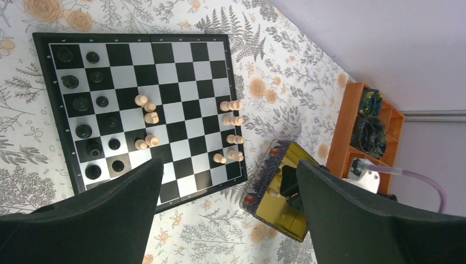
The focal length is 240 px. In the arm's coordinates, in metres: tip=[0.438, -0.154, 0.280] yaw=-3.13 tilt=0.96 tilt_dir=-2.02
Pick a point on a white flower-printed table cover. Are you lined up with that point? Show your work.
White flower-printed table cover: at (290, 79)
Spot straight below the gripper: (145, 139)
Offset right in the picture ~ 0.324 m
Offset up in the picture ~ 0.124 m
Picture right, in the arm's axes = (cos(yaw), sin(yaw)) = (cos(-3.13), sin(-3.13)) = (-1.000, -0.012)
Picture up, in the arm's axes = (-sin(yaw), cos(yaw)) = (0.012, -1.000)
Move = offset right * picture right + offset up * picture up = 0.324 * (-1.000, -0.012) + 0.124 * (0.012, -1.000) = (-0.323, -0.128) m
New position = tip + move = (0.438, -0.154) + (-0.323, -0.128) = (0.115, -0.282) m
Distance to move = sqrt((-0.323)**2 + (-0.128)**2) = 0.347 m
Lined up (within 0.02 m)? 0.347 >= 0.02, so no
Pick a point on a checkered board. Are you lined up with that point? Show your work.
Checkered board: at (172, 68)
Spot straight below the gripper: (145, 139)
Offset right in the picture ~ 0.045 m
Offset up in the picture ~ 0.111 m
Picture right, in the arm's axes = (cos(yaw), sin(yaw)) = (cos(-3.13), sin(-3.13)) = (-1.000, -0.012)
Picture up, in the arm's axes = (-sin(yaw), cos(yaw)) = (0.012, -1.000)
Move = offset right * picture right + offset up * picture up = 0.045 * (-1.000, -0.012) + 0.111 * (0.012, -1.000) = (-0.044, -0.112) m
New position = tip + move = (0.438, -0.154) + (-0.044, -0.112) = (0.394, -0.266) m
Distance to move = sqrt((-0.044)**2 + (-0.112)**2) = 0.120 m
Lined up (within 0.02 m)? 0.120 >= 0.02, so no
